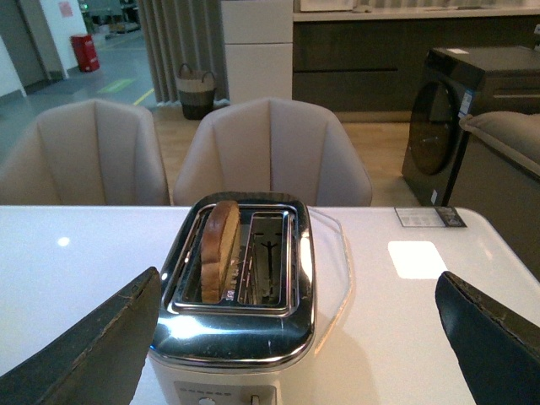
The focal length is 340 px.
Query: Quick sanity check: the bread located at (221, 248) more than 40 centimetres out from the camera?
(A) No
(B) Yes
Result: (A) No
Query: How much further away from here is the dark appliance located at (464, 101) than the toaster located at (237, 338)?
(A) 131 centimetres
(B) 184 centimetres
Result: (A) 131 centimetres
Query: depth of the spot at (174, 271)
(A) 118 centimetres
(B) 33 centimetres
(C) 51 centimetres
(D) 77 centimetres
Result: (B) 33 centimetres
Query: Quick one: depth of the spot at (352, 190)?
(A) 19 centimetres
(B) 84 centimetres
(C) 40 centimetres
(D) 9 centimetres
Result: (B) 84 centimetres
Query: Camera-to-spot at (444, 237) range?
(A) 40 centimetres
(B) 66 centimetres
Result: (B) 66 centimetres
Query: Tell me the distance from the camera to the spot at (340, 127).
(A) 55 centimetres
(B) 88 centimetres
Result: (B) 88 centimetres
